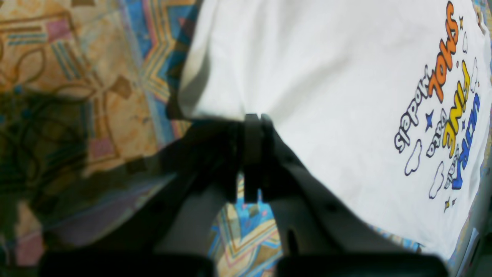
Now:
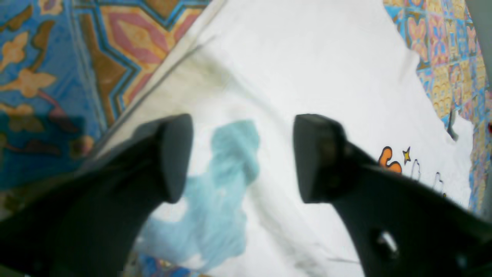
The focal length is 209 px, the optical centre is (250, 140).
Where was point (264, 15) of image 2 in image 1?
out of view
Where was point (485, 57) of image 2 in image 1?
out of view
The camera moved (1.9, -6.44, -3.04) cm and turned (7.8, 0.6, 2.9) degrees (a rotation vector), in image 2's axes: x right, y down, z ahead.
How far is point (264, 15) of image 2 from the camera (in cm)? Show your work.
Same point in image 1: out of view, so can't triangulate
Depth ≈ 16.5 cm
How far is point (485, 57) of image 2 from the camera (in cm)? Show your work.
Same point in image 1: out of view, so can't triangulate
Depth ≈ 47.4 cm
